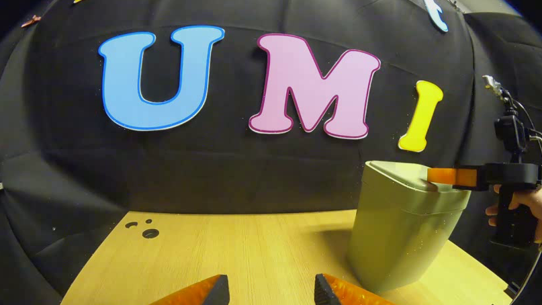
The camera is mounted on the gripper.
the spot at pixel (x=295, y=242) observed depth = 52.4 cm
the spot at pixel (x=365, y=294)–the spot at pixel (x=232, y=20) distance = 57.4 cm
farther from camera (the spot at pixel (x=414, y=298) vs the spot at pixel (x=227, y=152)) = The spot at pixel (x=227, y=152)
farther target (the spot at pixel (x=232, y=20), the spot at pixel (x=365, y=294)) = The spot at pixel (x=232, y=20)
